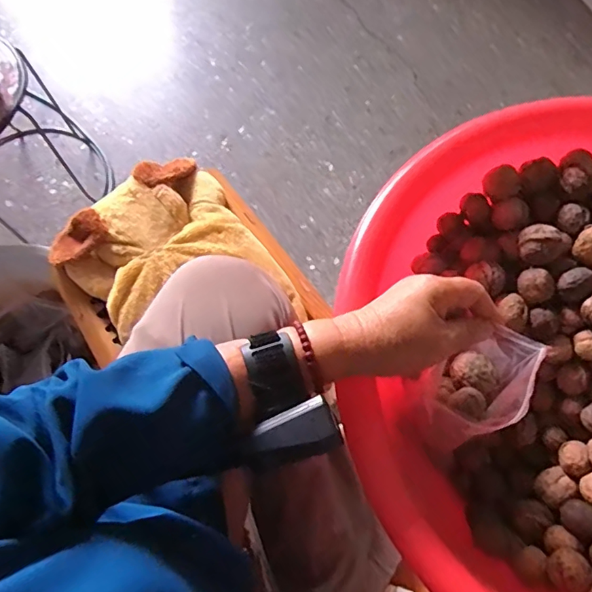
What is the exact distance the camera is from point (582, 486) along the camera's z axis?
45.5 cm

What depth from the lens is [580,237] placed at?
0.488 metres

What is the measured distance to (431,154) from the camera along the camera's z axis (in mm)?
482

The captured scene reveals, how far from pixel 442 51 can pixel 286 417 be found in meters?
1.239

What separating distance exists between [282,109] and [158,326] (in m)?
0.847

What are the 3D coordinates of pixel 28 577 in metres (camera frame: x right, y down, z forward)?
(-0.131, 0.138, 0.239)

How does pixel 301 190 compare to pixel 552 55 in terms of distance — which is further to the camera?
pixel 552 55

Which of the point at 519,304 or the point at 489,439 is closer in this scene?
the point at 519,304

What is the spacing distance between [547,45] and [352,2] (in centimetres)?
54.4

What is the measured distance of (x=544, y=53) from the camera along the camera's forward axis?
4.158 ft

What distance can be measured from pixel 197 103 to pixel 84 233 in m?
0.672

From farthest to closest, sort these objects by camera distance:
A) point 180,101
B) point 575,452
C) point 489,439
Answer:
point 180,101 > point 489,439 > point 575,452

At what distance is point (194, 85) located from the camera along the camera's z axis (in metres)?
1.211

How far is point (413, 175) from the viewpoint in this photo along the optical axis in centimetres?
47.8

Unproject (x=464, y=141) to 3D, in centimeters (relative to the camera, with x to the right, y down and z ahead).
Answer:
(16.8, -15.4, 48.7)

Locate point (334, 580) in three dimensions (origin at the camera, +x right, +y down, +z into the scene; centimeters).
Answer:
(4.0, 29.5, 50.6)

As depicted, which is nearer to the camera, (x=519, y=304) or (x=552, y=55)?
(x=519, y=304)

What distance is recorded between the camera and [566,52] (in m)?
1.263

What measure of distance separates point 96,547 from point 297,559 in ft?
0.951

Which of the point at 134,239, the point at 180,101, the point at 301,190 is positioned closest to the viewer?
the point at 134,239

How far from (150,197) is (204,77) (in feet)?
2.371

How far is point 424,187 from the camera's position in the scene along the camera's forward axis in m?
0.488

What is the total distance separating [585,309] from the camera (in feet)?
1.514
